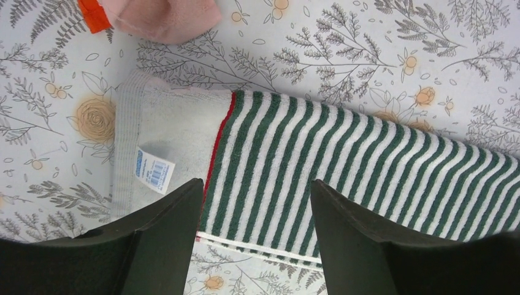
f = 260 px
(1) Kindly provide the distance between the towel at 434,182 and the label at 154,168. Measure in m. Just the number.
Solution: 0.290
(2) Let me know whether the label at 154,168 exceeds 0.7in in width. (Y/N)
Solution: Y
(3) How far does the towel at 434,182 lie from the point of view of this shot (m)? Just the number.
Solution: 0.286
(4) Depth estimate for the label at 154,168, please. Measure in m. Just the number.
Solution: 0.236
